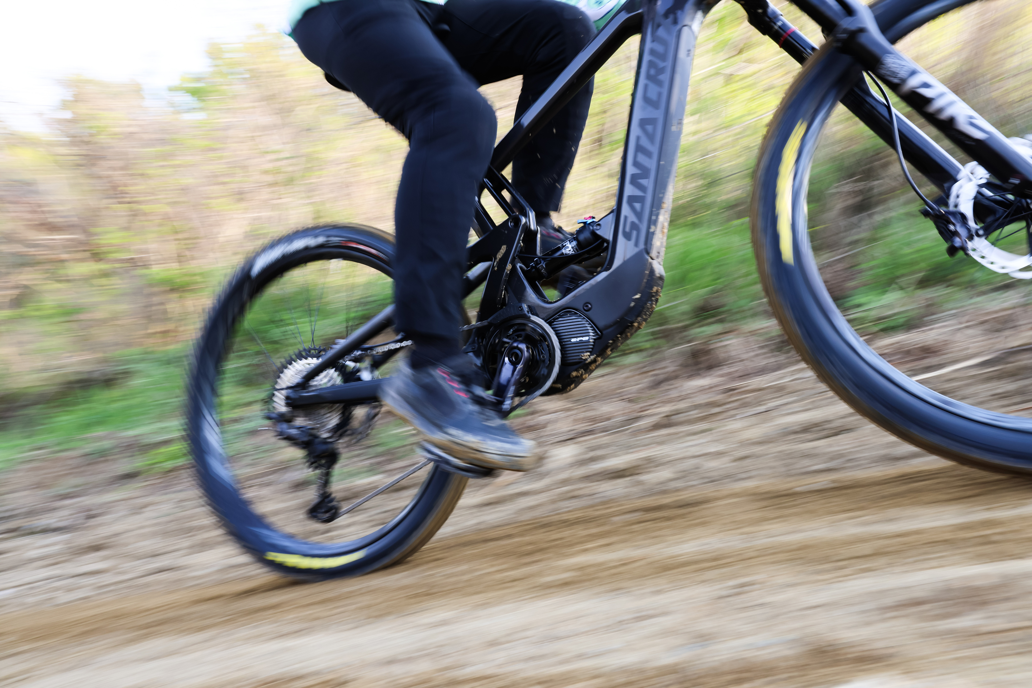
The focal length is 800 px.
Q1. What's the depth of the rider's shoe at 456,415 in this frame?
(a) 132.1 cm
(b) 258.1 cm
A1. (a) 132.1 cm

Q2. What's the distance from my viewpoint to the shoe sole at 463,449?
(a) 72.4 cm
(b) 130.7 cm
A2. (b) 130.7 cm

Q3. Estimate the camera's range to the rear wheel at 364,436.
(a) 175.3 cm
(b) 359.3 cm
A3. (a) 175.3 cm

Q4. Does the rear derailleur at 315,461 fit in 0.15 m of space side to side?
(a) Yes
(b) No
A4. (a) Yes

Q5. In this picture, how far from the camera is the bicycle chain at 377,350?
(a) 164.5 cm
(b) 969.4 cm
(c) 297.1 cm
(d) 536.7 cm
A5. (a) 164.5 cm

